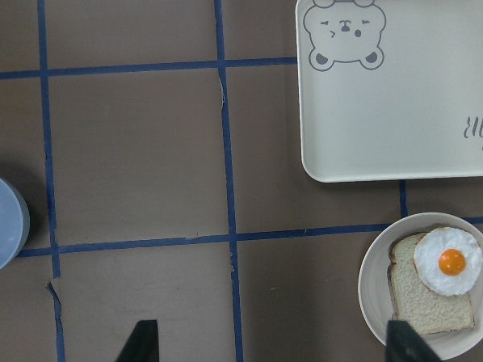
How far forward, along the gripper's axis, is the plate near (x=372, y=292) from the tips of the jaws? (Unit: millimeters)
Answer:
342
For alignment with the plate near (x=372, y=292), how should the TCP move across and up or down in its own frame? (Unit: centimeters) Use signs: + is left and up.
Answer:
[-16.6, -11.4]
